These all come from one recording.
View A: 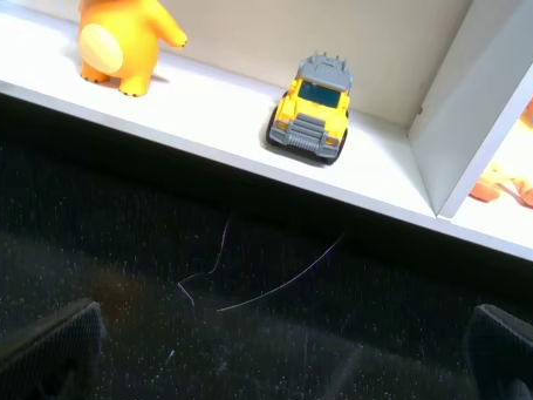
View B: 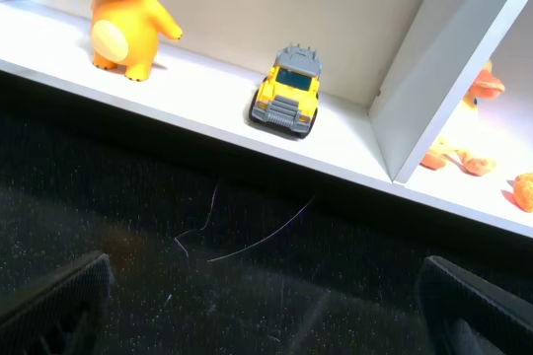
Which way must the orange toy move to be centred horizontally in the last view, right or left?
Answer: Right.
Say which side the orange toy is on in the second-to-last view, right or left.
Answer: Left.
